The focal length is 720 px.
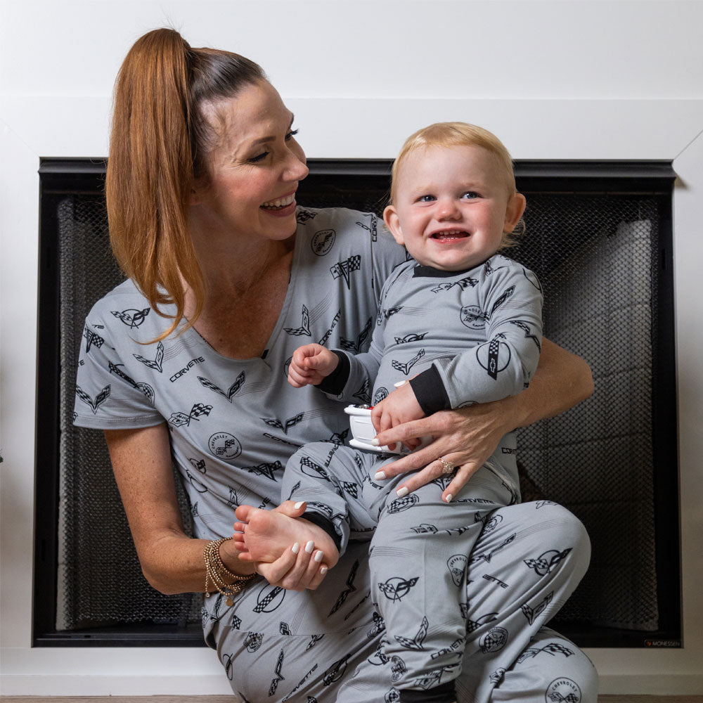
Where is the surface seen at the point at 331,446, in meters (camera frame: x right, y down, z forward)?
(-0.03, 0.15, 1.13)

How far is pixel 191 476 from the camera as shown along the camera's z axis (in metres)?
1.29

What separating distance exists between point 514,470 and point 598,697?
2.31ft

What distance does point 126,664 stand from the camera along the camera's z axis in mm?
1494

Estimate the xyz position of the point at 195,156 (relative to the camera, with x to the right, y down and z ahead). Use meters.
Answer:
(-0.25, -0.31, 1.12)

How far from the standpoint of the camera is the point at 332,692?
1.12 metres

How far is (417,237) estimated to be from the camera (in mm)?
1104

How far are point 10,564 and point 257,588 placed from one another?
24.2 inches

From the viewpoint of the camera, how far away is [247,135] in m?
1.10

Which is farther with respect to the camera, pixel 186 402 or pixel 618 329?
pixel 618 329

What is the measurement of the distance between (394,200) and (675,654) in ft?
3.58

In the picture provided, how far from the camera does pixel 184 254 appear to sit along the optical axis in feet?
3.69

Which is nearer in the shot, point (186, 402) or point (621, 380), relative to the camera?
point (186, 402)

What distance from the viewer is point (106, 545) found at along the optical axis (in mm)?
1524

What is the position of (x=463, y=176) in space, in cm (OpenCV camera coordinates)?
(17, -26, 106)

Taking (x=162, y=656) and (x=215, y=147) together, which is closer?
(x=215, y=147)

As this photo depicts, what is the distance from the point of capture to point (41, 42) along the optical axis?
4.68 ft

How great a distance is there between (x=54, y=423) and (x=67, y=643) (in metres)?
0.46

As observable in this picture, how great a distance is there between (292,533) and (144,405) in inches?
17.6

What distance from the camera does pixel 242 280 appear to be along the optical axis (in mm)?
1271

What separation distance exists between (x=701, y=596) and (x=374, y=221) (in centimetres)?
101
